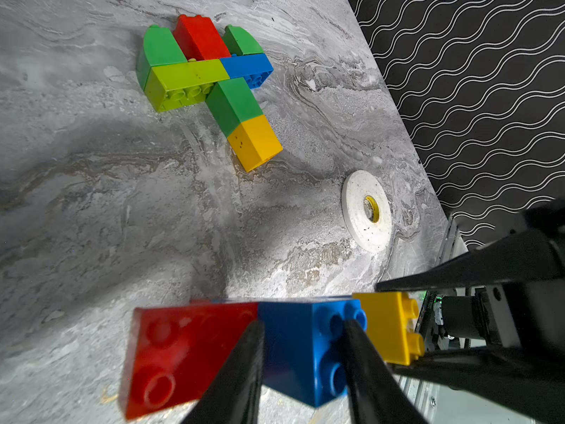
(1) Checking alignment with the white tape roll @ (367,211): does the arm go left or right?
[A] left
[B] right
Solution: [B]
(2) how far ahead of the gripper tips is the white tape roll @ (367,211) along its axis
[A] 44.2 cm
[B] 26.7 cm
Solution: [B]
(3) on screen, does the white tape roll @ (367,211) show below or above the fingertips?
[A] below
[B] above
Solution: [B]
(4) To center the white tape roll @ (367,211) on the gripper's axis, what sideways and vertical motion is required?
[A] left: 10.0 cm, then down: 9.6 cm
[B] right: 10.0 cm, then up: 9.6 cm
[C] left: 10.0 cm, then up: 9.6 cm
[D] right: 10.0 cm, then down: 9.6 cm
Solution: [D]
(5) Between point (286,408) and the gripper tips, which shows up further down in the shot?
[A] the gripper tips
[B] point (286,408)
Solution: [B]
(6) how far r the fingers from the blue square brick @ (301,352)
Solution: 1.1 cm
